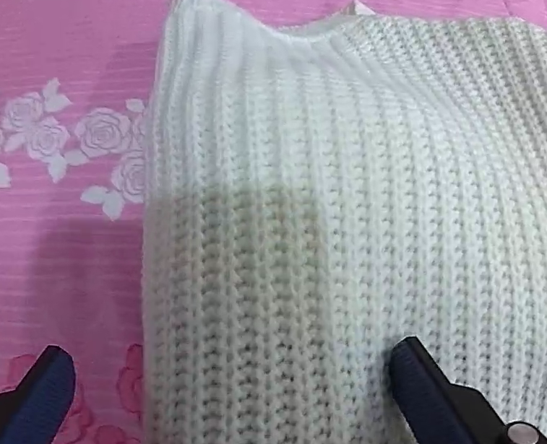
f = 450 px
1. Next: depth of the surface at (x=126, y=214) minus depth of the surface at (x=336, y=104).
The depth offset of the surface at (x=126, y=214) relative to the surface at (x=336, y=104) is 0.045 m.
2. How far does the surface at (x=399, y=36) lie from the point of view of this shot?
Seen from the camera, the surface at (x=399, y=36) lies at a depth of 0.185 m.
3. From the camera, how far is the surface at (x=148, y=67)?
Relative to the camera, the surface at (x=148, y=67) sits at a depth of 0.208 m.
